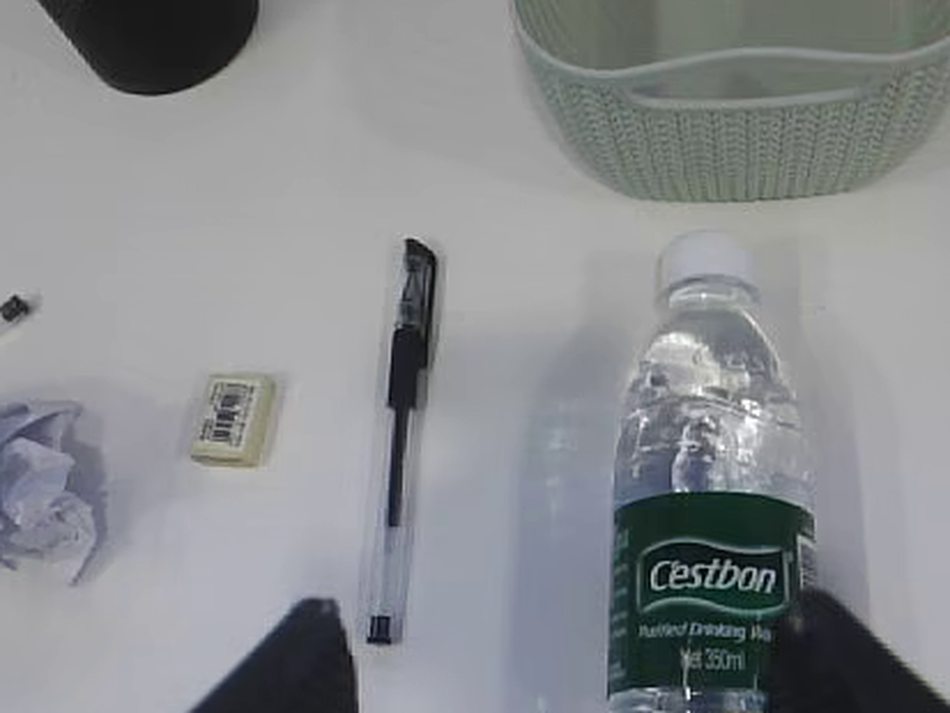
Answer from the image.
the pen seen at (417,286) ahead of fingertips along the approach axis (centimetres):
29.7
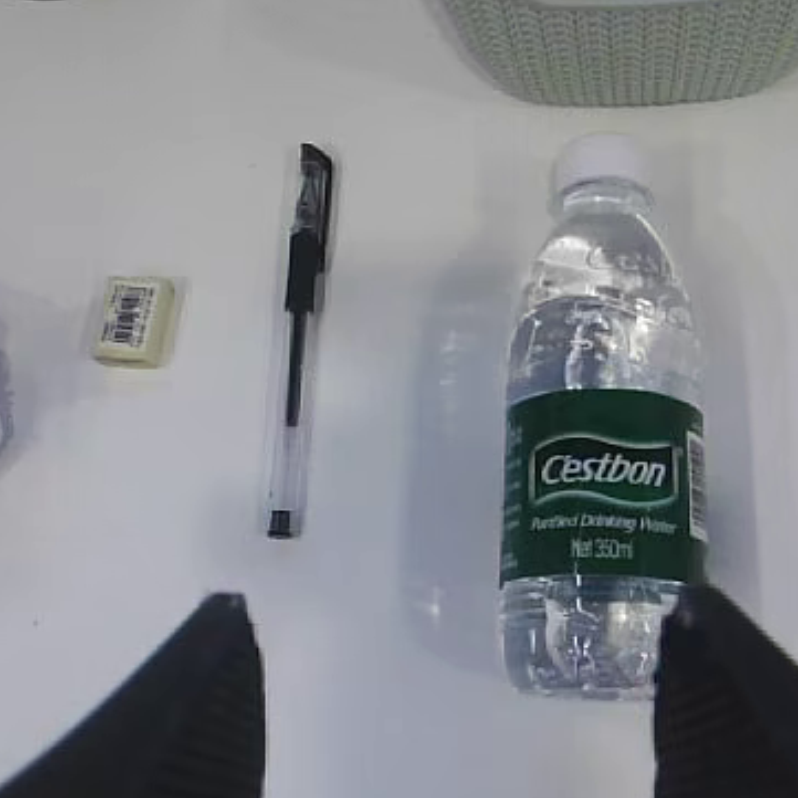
the bottle seen at (602,518) ahead of fingertips along the approach axis (centimetres):
15.5
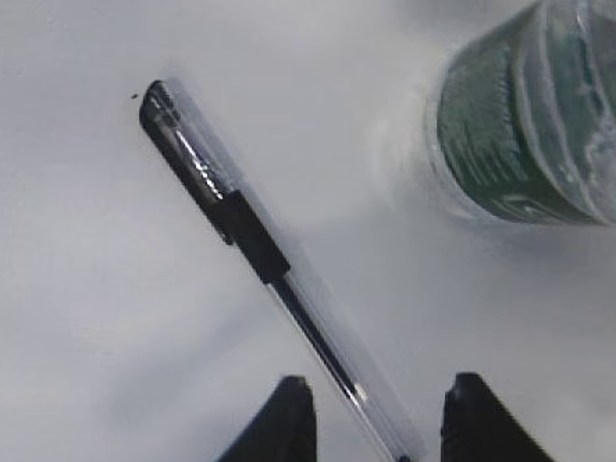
the pen seen at (173,131) ahead of fingertips along the approach axis (centimetres):
11.1
